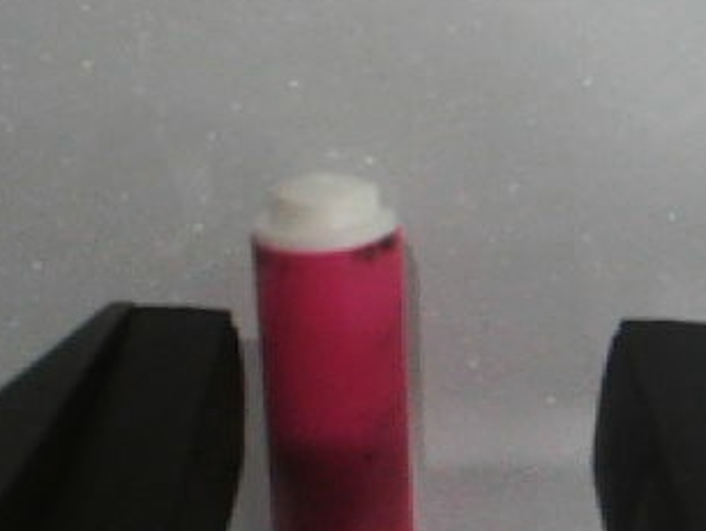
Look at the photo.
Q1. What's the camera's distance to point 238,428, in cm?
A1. 11.8 centimetres

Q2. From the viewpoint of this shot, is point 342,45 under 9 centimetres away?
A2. no

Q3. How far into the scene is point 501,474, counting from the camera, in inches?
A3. 5.3 inches

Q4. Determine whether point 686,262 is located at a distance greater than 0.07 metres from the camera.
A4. yes

